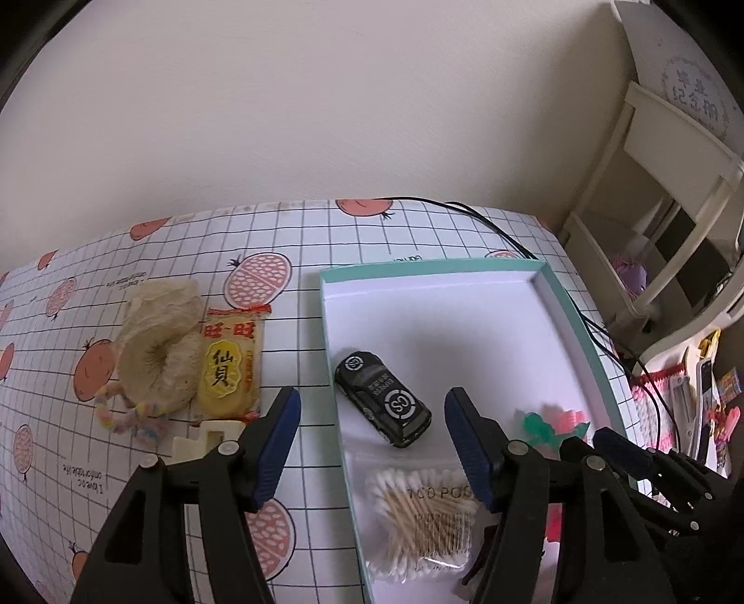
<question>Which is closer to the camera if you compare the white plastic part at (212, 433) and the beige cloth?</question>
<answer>white plastic part</answer>
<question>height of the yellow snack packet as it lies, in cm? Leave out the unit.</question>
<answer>2.6</answer>
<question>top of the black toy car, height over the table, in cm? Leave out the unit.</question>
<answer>3.2</answer>
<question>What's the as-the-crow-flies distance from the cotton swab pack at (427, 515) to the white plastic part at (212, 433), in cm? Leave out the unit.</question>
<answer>13.6</answer>
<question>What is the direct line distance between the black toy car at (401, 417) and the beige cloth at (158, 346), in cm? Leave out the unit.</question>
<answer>18.3</answer>
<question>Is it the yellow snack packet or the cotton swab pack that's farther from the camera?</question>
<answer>yellow snack packet</answer>
